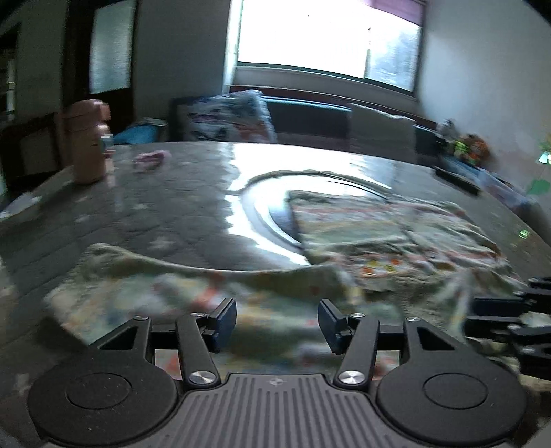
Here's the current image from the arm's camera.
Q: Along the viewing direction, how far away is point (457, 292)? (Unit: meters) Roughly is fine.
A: ~0.20 m.
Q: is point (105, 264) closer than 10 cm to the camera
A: No.
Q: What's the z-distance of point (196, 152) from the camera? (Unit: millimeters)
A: ~523 mm.
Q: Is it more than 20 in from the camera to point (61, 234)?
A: No.
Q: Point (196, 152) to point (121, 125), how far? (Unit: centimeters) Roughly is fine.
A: ~208 cm.
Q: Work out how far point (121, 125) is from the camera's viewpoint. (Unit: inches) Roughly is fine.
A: ~74 in.
